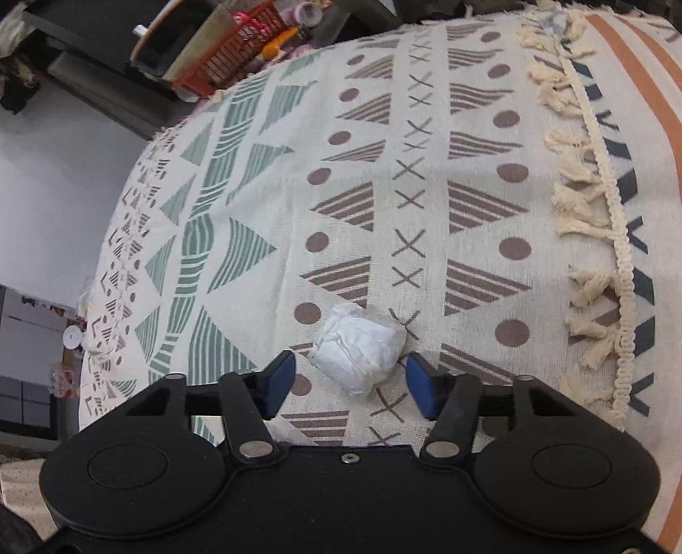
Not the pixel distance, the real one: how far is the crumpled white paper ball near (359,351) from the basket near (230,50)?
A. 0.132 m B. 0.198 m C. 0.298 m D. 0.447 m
D
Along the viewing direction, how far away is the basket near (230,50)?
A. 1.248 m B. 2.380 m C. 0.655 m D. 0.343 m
D
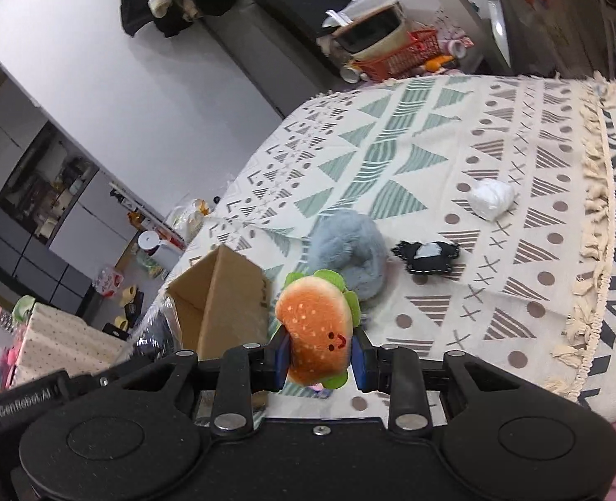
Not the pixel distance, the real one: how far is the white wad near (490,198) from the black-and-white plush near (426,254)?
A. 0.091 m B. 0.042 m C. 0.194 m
A
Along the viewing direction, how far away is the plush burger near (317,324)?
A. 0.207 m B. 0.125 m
B
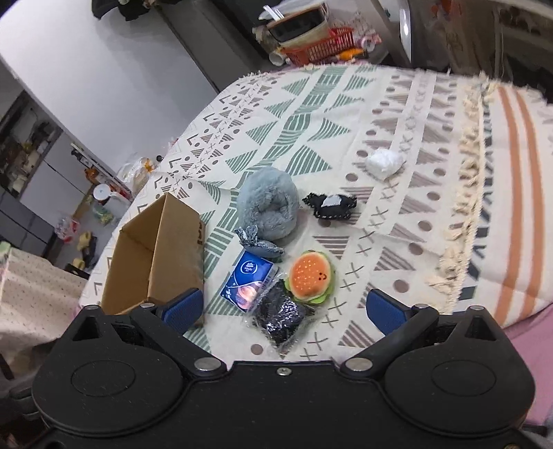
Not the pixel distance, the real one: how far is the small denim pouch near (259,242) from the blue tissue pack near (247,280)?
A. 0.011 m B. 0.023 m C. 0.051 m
C
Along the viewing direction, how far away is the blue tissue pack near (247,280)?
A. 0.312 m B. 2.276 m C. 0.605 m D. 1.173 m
A
